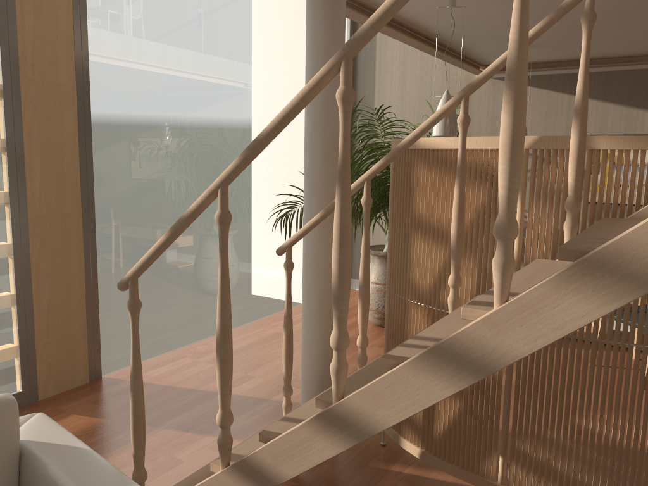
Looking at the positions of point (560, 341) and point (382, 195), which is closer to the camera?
point (560, 341)

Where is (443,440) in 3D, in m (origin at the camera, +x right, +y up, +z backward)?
(0.56, -0.92, -2.62)

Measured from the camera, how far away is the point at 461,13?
361 centimetres

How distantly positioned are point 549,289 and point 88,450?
1521mm

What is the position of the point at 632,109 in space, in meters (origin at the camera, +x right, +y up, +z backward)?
(2.74, 1.19, -4.99)

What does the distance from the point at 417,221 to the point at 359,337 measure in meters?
0.61

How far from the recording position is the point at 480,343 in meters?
1.28

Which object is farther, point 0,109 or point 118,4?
point 118,4

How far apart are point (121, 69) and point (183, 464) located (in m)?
2.59

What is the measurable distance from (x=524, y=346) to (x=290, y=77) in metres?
4.66

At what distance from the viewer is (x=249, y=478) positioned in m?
1.72

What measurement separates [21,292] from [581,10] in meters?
3.83

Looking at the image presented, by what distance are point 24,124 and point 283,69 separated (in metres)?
2.65

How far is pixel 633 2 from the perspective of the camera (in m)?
3.29

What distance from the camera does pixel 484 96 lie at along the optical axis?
18.6 feet

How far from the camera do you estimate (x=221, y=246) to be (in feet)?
5.58

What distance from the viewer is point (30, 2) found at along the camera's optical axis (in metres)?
3.24

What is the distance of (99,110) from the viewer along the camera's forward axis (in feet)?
12.2

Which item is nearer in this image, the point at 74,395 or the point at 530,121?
the point at 74,395

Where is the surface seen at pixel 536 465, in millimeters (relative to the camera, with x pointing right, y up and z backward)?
(892, -931, -2350)

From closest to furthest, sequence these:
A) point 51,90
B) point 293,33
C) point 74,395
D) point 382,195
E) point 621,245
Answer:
point 621,245 → point 51,90 → point 74,395 → point 382,195 → point 293,33

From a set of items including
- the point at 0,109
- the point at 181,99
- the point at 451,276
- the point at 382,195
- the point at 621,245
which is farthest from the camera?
the point at 382,195

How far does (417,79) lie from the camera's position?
6.02 meters
